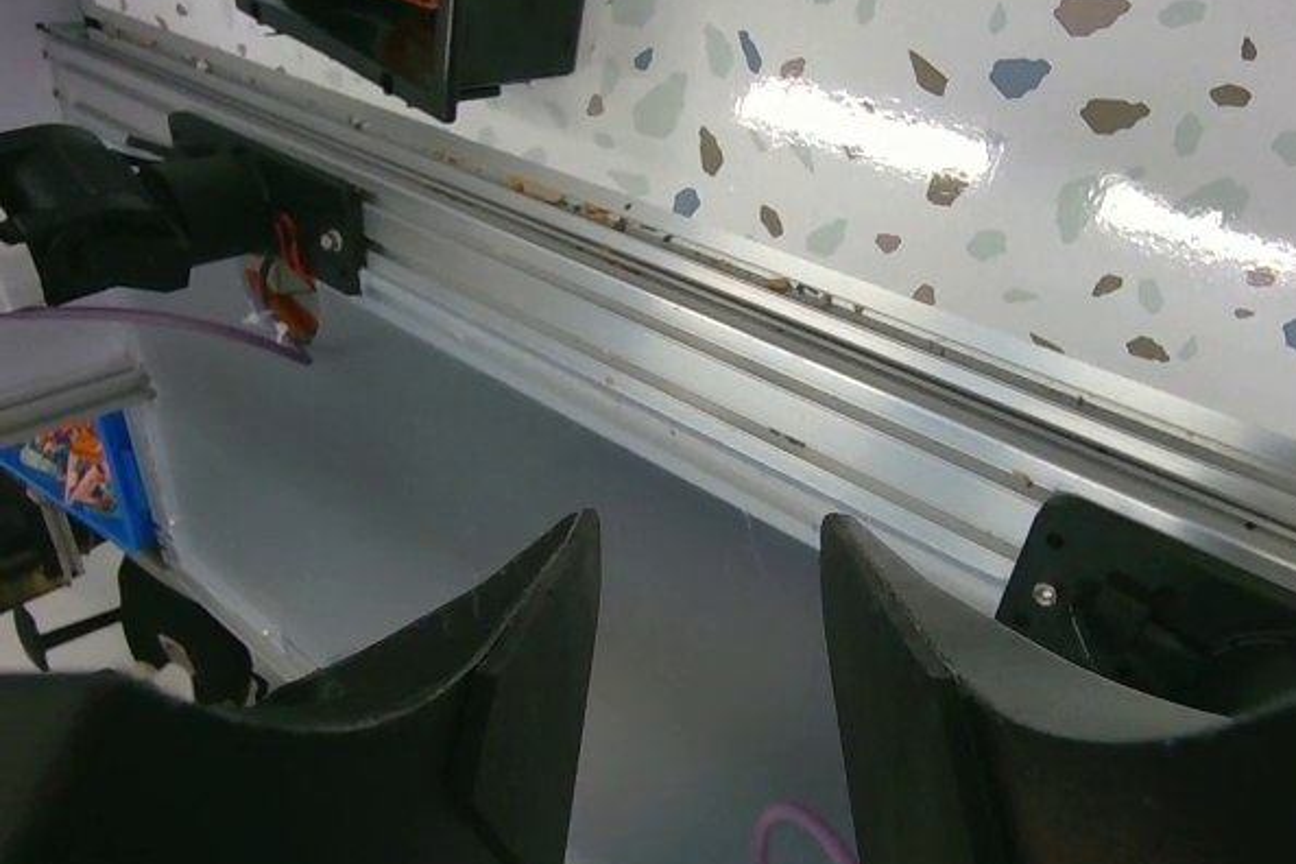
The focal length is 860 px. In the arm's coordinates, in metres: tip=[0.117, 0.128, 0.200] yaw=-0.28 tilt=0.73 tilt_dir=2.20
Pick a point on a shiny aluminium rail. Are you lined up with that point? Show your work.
Shiny aluminium rail: pixel (801, 391)
Spot straight below the gripper: (1045, 269)
Offset right in the picture ≈ -0.092 m
Offset up in the picture ≈ -0.069 m
Picture right, in the arm's axes = (cos(yaw), sin(yaw)) = (cos(-0.28), sin(-0.28)) = (0.961, -0.276)
Picture up, in the arm's axes = (-sin(yaw), cos(yaw)) = (0.276, 0.961)
Move = offset right × picture right + offset up × picture up = -0.092 × (0.961, -0.276) + (-0.069) × (0.276, 0.961) = (-0.107, -0.041) m
New position = tip + move = (0.117, 0.128) + (-0.107, -0.041) = (0.010, 0.087) m
Length of the move = √((-0.107)² + (-0.041)²) = 0.115 m
Lined up (within 0.02 m)? 0.115 ≥ 0.02, so no
